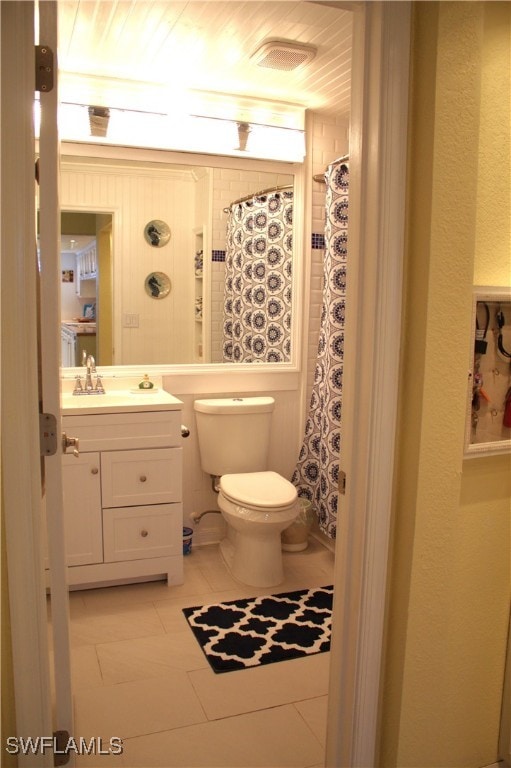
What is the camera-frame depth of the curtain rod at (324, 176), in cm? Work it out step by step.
Edges: (312, 180), (348, 161)
Physical size parallel to the image plane ≈ 22.0 cm
Apparent size = √((348 - 312)² + (180 - 161)²) = 41 px
Focal length ≈ 620 px
Distance = focal length · physical size / apparent size = 620 · 22.0 / 41 = 332.7 cm
